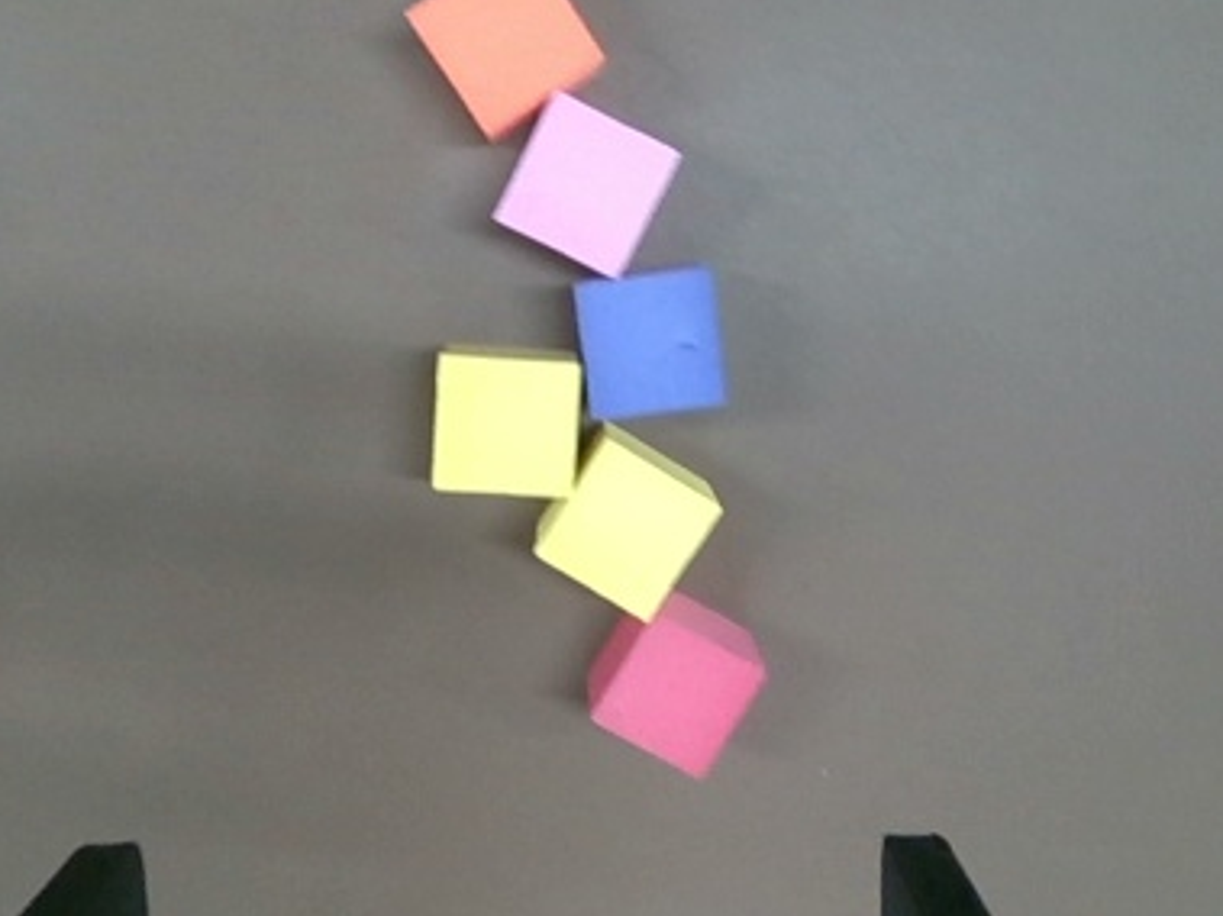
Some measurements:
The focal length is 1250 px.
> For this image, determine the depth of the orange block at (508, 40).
0.520 m.
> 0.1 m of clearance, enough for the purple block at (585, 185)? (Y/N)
Y.
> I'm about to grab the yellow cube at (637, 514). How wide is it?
0.060 m.
